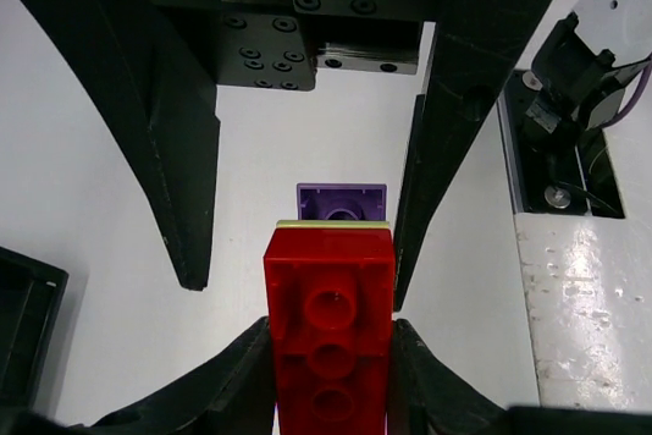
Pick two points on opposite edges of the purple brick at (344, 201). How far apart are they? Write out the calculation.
Physical size ~ 3.1 cm
Edges: (298, 201), (384, 202)
Size in pixels = sqrt((384 - 298)**2 + (202 - 201)**2) = 86 px
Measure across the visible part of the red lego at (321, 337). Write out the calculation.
Physical size ~ 3.0 cm
Edges: (272, 337), (390, 337)
Size in pixels = 390 - 272 = 118 px
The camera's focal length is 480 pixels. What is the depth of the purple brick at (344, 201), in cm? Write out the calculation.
Distance from the camera = focal length * physical size / size in pixels = 480 * 3.1 / 86 = 17.3 cm
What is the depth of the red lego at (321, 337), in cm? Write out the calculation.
Distance from the camera = focal length * physical size / size in pixels = 480 * 3.0 / 118 = 12.2 cm
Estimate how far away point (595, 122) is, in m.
0.46
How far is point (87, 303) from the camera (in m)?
0.42
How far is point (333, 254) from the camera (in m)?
0.12
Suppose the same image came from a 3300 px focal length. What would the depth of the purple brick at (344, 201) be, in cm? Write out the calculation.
Distance from the camera = focal length * physical size / size in pixels = 3300 * 3.1 / 86 = 119.0 cm
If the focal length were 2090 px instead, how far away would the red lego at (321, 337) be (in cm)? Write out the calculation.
Distance from the camera = focal length * physical size / size in pixels = 2090 * 3.0 / 118 = 53.1 cm
